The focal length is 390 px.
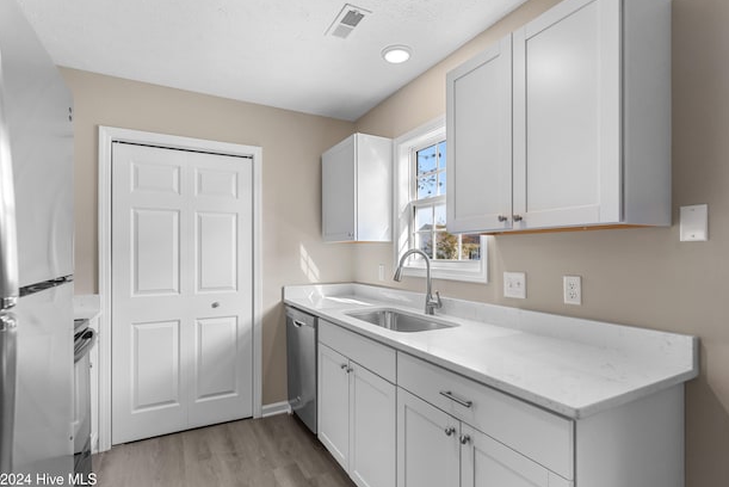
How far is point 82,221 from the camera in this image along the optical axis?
2.54m

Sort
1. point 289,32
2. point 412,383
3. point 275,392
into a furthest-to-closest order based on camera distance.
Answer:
1. point 275,392
2. point 289,32
3. point 412,383

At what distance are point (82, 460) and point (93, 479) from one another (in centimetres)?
43

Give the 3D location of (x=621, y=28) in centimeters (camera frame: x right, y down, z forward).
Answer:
(79, -66, 120)

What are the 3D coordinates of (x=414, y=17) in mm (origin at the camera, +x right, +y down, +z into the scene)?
(254, -1142, 1989)

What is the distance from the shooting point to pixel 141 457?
8.03 feet

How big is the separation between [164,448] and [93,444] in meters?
0.42

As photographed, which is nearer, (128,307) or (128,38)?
(128,38)

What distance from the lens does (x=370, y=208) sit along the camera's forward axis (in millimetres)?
2778

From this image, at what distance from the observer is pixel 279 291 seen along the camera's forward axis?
314cm

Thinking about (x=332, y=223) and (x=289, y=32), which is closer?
(x=289, y=32)

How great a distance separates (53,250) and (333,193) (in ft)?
7.55

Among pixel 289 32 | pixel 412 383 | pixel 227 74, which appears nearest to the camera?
pixel 412 383

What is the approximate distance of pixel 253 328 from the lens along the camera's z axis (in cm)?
304

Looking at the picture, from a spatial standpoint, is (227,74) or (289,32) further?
(227,74)

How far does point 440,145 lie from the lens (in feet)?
8.31

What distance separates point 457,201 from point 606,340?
0.82m

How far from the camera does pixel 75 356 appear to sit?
5.51 ft

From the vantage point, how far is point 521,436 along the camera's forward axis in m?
1.09

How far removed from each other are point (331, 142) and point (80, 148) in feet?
5.85

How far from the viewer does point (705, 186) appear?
1.26 m

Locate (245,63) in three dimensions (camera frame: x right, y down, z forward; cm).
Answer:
(-75, -113, 248)

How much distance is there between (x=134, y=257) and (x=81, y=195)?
0.50 meters
